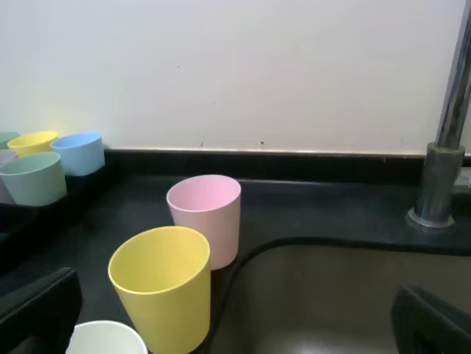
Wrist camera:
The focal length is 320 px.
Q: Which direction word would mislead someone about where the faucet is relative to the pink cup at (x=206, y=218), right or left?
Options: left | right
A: left
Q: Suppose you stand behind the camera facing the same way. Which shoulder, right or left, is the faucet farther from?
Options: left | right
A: left
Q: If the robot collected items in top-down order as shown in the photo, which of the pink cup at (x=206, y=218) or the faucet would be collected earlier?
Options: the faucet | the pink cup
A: the faucet
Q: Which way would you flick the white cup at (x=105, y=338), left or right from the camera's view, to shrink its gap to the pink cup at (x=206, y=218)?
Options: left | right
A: right
